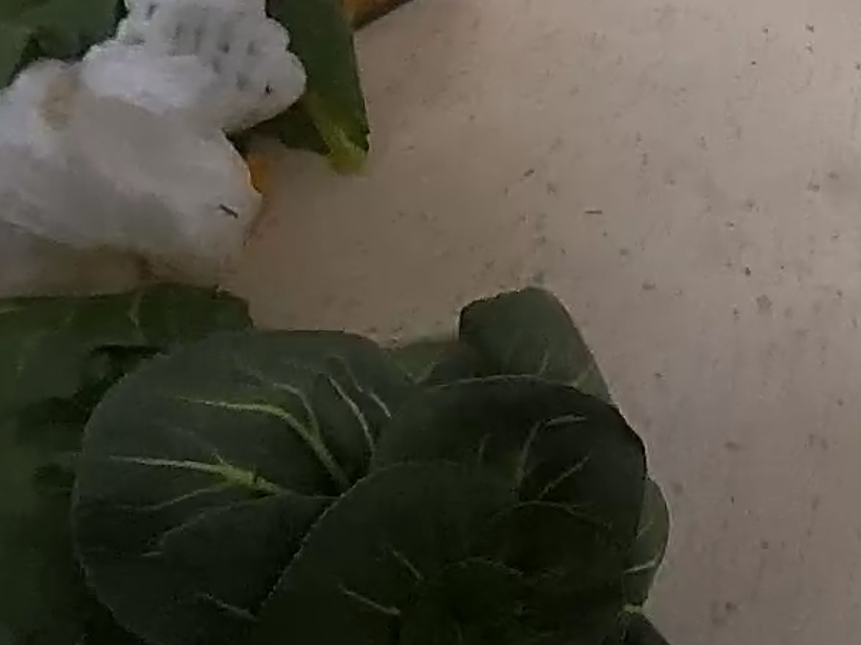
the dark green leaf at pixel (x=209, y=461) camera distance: 11.2 centimeters
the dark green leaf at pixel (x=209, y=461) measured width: 3.8 centimeters
